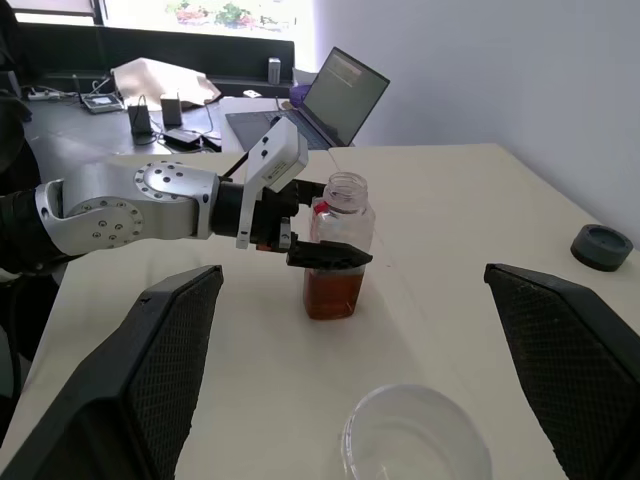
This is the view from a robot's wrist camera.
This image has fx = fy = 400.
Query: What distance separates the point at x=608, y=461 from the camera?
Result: I'd say 63 mm.
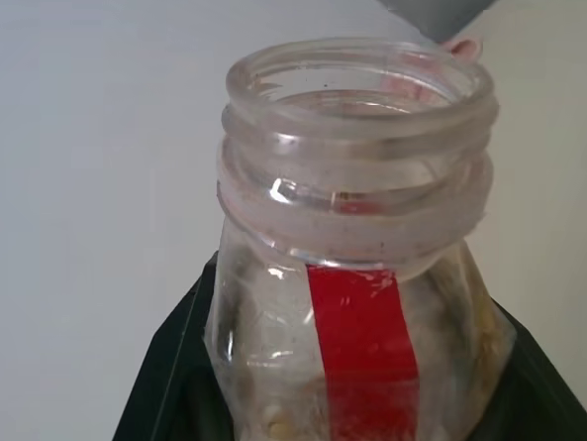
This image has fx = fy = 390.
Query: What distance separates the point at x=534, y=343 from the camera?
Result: I'd say 72 mm.
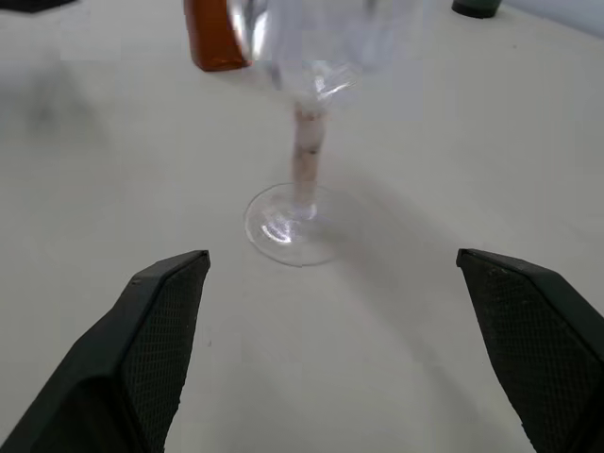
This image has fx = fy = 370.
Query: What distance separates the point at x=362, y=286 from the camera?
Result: I'd say 198 mm.
